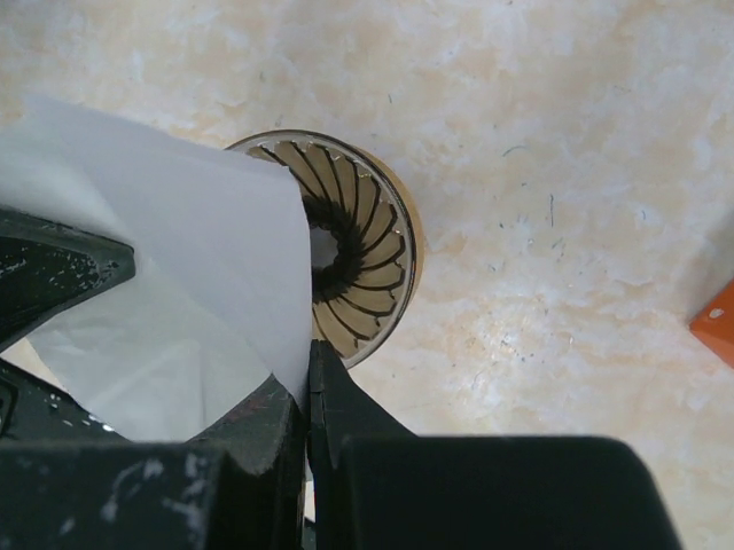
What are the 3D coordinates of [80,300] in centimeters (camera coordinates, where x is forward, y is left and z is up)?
(14.8, 9.0, -0.8)

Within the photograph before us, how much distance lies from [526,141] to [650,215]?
108mm

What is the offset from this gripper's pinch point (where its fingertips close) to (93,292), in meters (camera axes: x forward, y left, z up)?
(0.003, 0.071, 0.016)

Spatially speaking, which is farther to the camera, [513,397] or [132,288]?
[513,397]

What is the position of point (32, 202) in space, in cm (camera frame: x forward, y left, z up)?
(12.8, 9.1, 2.0)

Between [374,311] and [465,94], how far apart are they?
237mm

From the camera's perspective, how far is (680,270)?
39.3 centimetres

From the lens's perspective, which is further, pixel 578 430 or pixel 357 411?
pixel 578 430

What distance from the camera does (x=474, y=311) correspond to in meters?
0.409

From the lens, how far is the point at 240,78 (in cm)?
40.2

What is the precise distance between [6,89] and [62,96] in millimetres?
58

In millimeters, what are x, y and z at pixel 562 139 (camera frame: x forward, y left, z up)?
(389, -148, 103)

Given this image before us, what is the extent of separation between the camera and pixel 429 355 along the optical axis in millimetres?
417

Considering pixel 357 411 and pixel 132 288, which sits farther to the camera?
pixel 132 288

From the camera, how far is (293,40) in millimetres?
395

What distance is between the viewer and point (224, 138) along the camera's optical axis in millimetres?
409

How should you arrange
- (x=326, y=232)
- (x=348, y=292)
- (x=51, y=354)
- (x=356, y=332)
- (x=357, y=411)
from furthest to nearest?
(x=326, y=232), (x=348, y=292), (x=356, y=332), (x=51, y=354), (x=357, y=411)

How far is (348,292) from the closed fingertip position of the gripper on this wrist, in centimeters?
11.0

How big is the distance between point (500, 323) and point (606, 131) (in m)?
0.165

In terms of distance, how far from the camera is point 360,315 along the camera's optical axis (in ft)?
0.767

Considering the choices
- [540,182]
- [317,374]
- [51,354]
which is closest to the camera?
[317,374]

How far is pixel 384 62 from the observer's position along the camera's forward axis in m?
0.392

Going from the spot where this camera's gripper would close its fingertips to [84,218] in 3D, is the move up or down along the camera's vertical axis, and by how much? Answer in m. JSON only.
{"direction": "up", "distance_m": 0.038}

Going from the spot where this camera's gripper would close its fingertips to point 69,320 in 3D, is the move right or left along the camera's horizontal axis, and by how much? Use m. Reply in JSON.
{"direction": "left", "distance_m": 0.083}

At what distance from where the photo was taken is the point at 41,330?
0.156 m

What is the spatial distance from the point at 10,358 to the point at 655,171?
1.919ft

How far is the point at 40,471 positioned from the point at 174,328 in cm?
13.5
